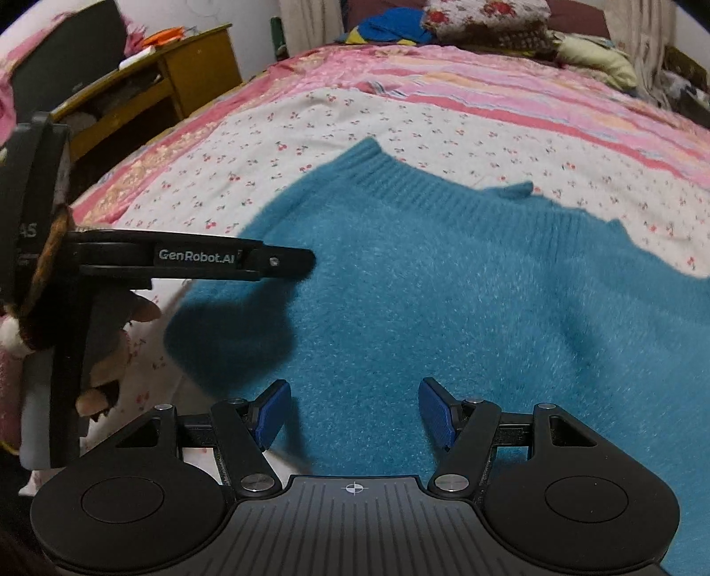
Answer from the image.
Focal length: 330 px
How far does point (293, 231) lie from the point of view of this shot?
(1) 22.3 centimetres
(2) 36.5 centimetres
(3) 59.9 centimetres
(4) 13.6 centimetres
=> 1
Looking at this photo, is point (285, 244) farther from the camera than point (85, 371)?
(1) Yes
(2) No
=> 1
Please determine how far apart point (620, 412) and point (275, 289) are.
(1) 71.5 centimetres
(2) 38.2 centimetres
(3) 10.9 centimetres
(4) 20.4 centimetres
=> 4
is point (275, 289) behind point (620, 412) depth-wise
(1) No
(2) Yes
=> 2
Range to point (326, 192)?
(1) 24.3 centimetres
(2) 14.4 centimetres
=> 1
Report the point-to-point distance between point (326, 192) and point (139, 74).
(1) 60.0 centimetres
(2) 516.0 centimetres
(3) 251.8 centimetres
(4) 122.9 centimetres
=> 4
